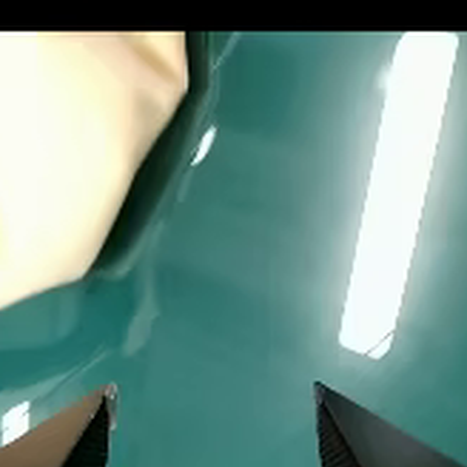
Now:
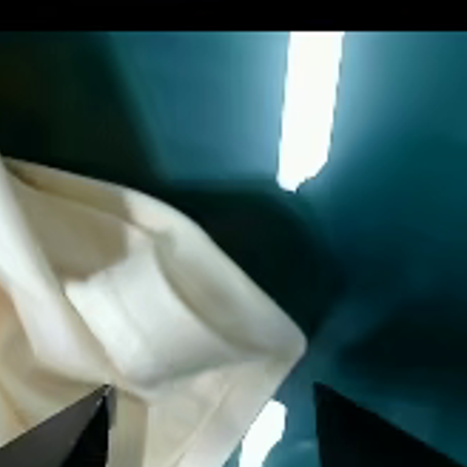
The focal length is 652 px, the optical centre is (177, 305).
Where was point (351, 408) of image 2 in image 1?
on the gripper
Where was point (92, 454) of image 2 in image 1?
on the gripper
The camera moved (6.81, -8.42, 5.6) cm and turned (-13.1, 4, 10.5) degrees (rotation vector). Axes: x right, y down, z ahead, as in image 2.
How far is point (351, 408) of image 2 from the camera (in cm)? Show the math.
In image 1: it moves with the camera, so can't triangulate
Depth by eye ≈ 14.5 cm
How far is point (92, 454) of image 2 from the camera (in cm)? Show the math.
In image 1: it moves with the camera, so can't triangulate
Depth by eye ≈ 14.7 cm
